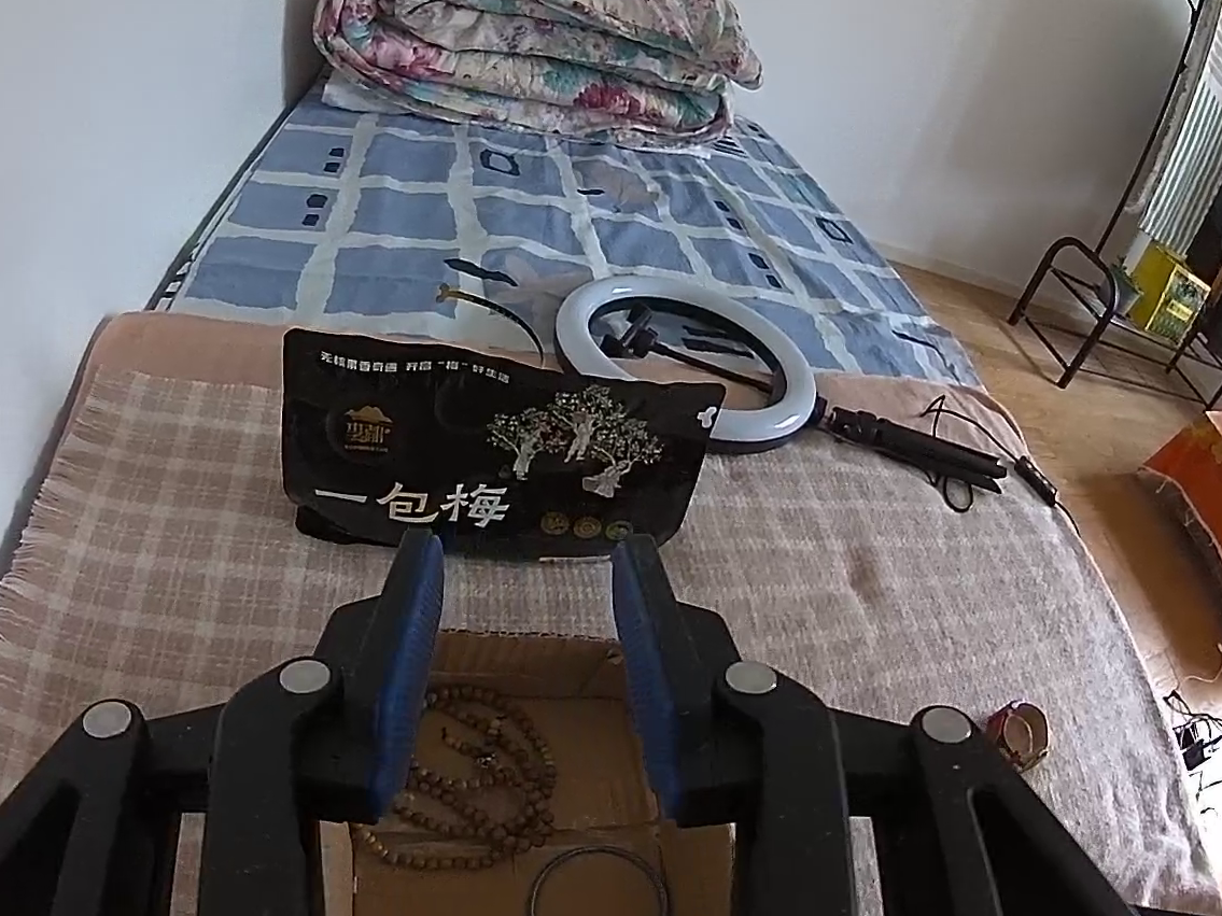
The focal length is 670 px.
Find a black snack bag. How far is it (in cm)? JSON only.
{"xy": [500, 454], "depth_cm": 36.7}
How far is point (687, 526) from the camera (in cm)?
46.1
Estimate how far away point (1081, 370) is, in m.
1.648
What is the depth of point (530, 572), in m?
0.408
